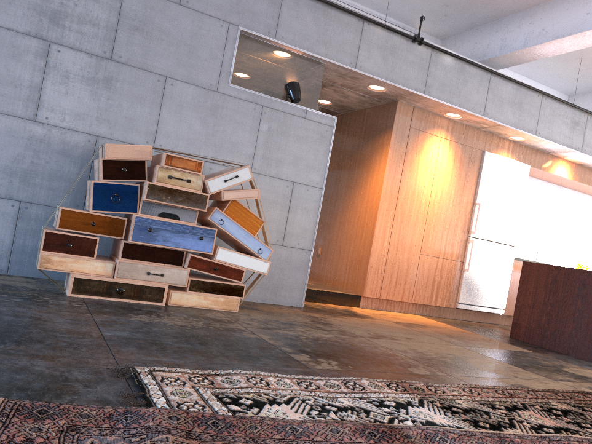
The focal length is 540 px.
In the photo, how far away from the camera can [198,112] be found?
5387 mm

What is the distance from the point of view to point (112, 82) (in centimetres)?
503

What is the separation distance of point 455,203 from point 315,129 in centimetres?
267

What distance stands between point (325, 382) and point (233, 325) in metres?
1.51

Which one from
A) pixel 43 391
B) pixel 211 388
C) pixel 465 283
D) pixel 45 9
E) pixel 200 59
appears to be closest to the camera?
pixel 43 391

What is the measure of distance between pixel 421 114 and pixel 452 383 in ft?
14.9

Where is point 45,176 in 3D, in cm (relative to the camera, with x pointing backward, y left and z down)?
(-483, 217, -40)

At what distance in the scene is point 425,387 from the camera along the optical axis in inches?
120

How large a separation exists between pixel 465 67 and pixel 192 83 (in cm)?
353

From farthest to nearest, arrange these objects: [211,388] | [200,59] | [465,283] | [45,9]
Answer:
[465,283] > [200,59] > [45,9] > [211,388]

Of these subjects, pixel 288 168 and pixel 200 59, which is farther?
pixel 288 168

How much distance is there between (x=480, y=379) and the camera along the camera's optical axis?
12.1 ft

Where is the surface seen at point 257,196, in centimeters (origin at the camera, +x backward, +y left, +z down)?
(-486, 34, -23)

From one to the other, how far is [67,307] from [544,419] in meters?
3.05

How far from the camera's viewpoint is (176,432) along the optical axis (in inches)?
70.5

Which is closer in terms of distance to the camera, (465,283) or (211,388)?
(211,388)

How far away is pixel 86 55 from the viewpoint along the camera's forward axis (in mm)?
4928

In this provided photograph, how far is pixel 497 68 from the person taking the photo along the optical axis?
7.30 metres

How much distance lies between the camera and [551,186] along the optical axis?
9.16m

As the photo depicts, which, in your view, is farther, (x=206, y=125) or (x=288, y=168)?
(x=288, y=168)

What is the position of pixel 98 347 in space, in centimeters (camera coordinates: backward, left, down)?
(-285, 103, 65)

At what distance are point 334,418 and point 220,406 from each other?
480 mm

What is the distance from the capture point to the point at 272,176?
18.9 feet
